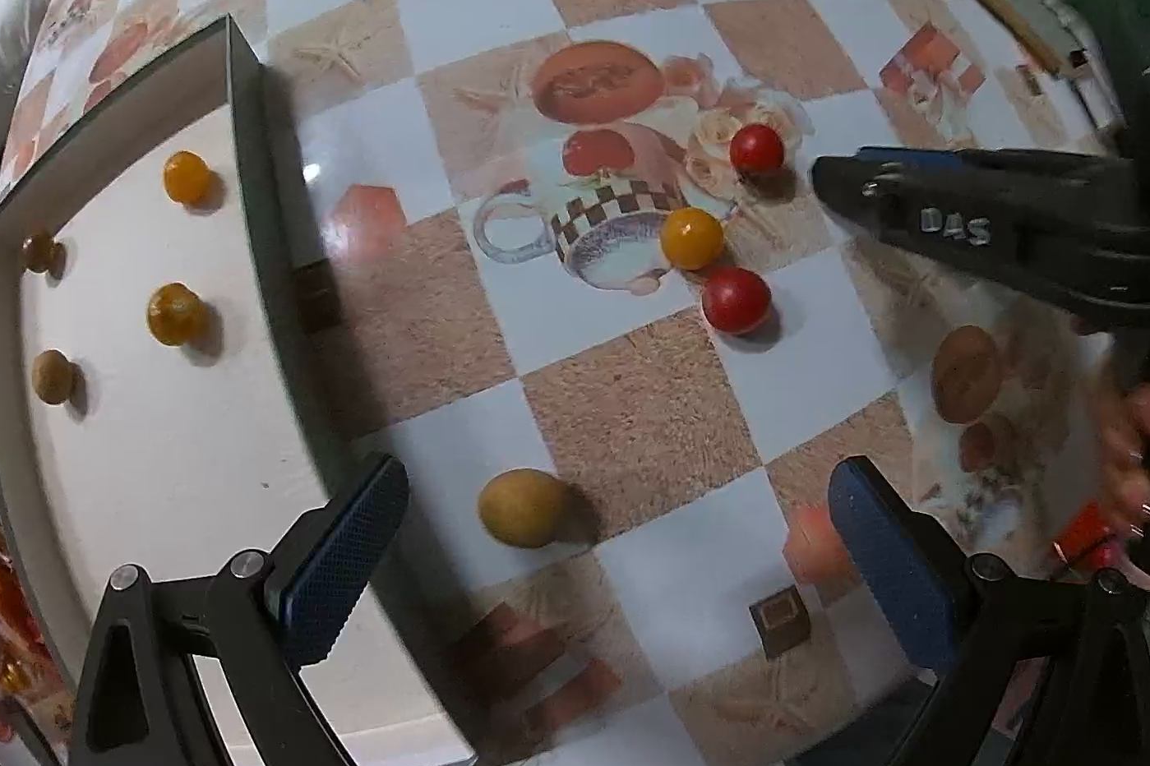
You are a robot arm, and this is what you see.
- On a mirror-reversed display of this view, which side of the tan round fruit at 521,504 would the red tomato at 736,296 show up on, right or left?
= left
- If the camera were centred on the tan round fruit at 521,504 and should pan to centre the red tomato at 736,296, which pan direction would be an error, left or right?
= left
